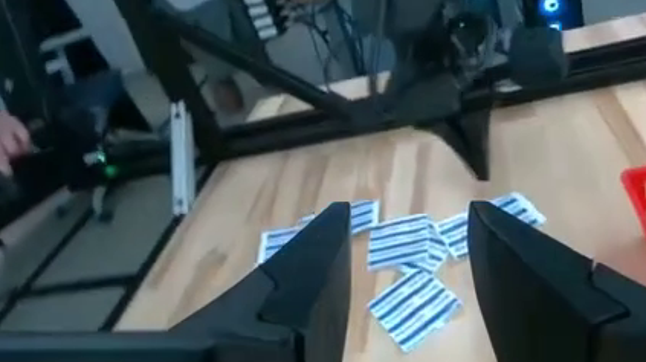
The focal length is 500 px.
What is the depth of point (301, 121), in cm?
73.5
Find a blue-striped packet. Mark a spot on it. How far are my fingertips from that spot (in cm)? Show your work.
Where the fingertips would meet: pixel (419, 227), depth ≈ 10.9 cm
Blue-striped packet: pixel (414, 307), depth ≈ 41.0 cm
Forward = object depth - fingertip depth = 41.0 - 10.9 = 30.1 cm
Right of the fingertips ≈ 2.6 cm
Down from the fingertips ≈ 11.7 cm
Total distance = √(forward² + right² + down²) = √(30.1² + 2.6² + 11.7²) = 32.4 cm
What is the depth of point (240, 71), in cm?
64.8
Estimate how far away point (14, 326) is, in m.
2.041
